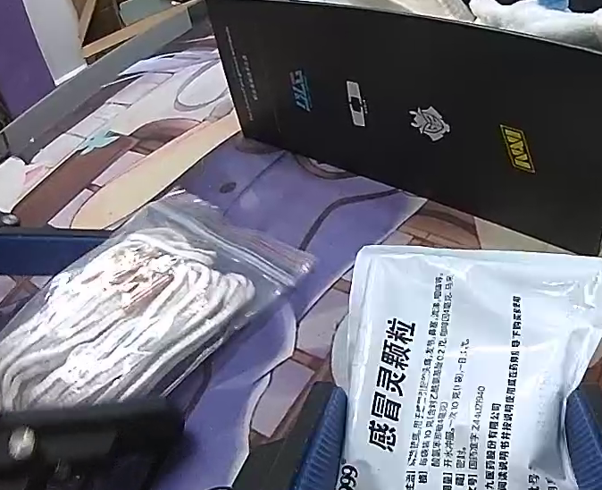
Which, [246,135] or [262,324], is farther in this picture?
[246,135]

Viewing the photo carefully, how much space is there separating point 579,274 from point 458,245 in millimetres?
57

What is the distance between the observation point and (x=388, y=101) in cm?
18.4

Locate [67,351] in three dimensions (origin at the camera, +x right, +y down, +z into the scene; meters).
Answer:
(-0.076, 0.032, 0.162)

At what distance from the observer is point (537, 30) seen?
15.8cm

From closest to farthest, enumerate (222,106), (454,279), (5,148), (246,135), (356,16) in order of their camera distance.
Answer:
(454,279) < (356,16) < (246,135) < (222,106) < (5,148)

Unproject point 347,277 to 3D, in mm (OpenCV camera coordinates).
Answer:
(16, 11, 185)

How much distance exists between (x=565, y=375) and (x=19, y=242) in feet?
0.617

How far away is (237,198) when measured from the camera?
23.4 centimetres

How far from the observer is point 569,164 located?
0.482 feet

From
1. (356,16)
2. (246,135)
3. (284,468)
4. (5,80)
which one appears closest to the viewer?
(284,468)

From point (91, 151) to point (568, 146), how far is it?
0.259m

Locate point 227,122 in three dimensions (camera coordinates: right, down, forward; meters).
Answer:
(-0.041, -0.064, 0.285)

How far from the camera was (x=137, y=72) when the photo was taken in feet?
1.237

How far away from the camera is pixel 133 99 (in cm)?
34.1

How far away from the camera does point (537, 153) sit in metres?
0.153

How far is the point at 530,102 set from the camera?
14.4 cm

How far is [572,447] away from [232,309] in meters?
0.112

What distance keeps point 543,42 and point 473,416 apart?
0.098 meters

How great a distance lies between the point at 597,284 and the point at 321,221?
0.356ft

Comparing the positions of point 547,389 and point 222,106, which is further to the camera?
point 222,106

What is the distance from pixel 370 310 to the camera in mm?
140

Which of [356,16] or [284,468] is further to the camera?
[356,16]
